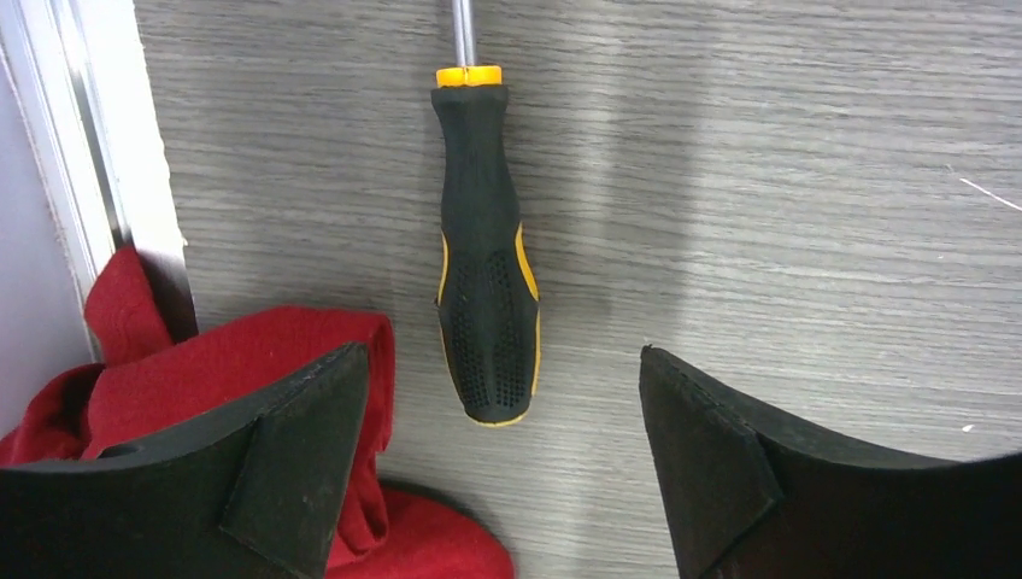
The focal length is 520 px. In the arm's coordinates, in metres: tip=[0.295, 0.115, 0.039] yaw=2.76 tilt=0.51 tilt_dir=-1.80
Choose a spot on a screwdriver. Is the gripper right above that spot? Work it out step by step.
Screwdriver: pixel (487, 294)
Spot straight below the gripper: (502, 355)
Error right in the image: about -0.003 m
Error up in the image: about 0.018 m
Image right, in the arm's axes = (cos(yaw), sin(yaw)) = (cos(2.76), sin(2.76)) = (-0.928, 0.372)
Image up, in the arm's axes = (-sin(yaw), cos(yaw)) = (-0.372, -0.928)
Move = error right * image right + error up * image up = -0.003 * (-0.928, 0.372) + 0.018 * (-0.372, -0.928) = (-0.004, -0.018) m
Goal = tip + move = (0.295, 0.115) + (-0.004, -0.018) = (0.291, 0.097) m
Length of the move = sqrt((-0.004)^2 + (-0.018)^2) = 0.018 m
Lined up (within 0.02 m)? 0.018 < 0.02, so yes
